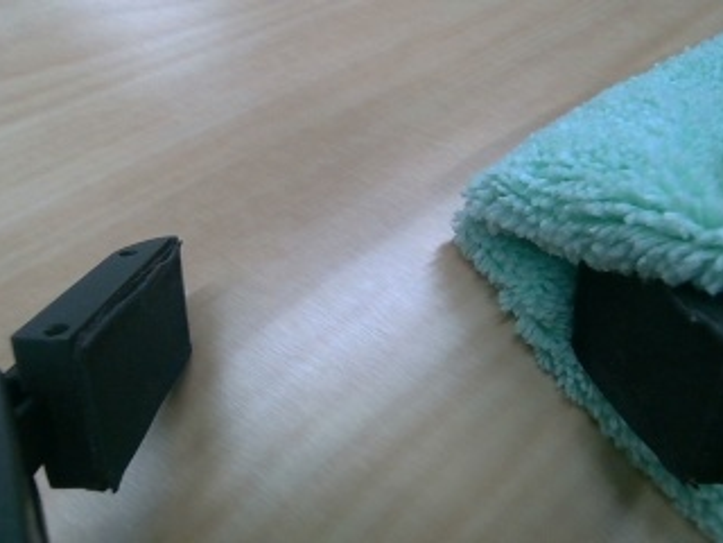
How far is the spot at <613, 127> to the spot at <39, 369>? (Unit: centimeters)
It comes to 10.3cm.
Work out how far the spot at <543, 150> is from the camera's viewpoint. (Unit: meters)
Depth: 0.095m.
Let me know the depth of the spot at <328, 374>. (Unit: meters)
Estimated at 0.099m.
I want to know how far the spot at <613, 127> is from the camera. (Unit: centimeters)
It's 9.5cm away.
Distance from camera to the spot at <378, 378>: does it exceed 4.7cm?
yes
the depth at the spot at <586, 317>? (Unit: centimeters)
About 8.6cm.
